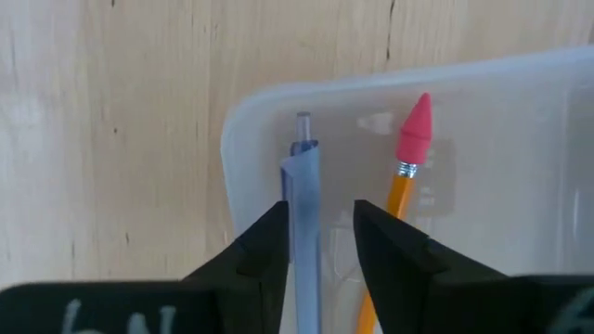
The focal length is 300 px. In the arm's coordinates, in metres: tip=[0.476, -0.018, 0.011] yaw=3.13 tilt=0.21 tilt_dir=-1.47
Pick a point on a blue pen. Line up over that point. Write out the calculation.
Blue pen: at (303, 200)
Spot straight below the gripper: (320, 207)
Gap right in the image ≈ -0.007 m
Gap up in the image ≈ 0.004 m
Image right, in the arm's axes = (cos(yaw), sin(yaw)) = (cos(3.13), sin(3.13)) = (-1.000, 0.012)
Image up, in the arm's axes = (-sin(yaw), cos(yaw)) = (-0.012, -1.000)
Move = gap right · image right + gap up · image up = -0.007 · (-1.000, 0.012) + 0.004 · (-0.012, -1.000) = (0.007, -0.004) m
New position = tip + move = (0.476, -0.018) + (0.007, -0.004) = (0.483, -0.022) m
Length of the move = √(0.007² + (-0.004)²) = 0.008 m
Lined up already (within 0.02 m)? 0.008 < 0.02, so yes
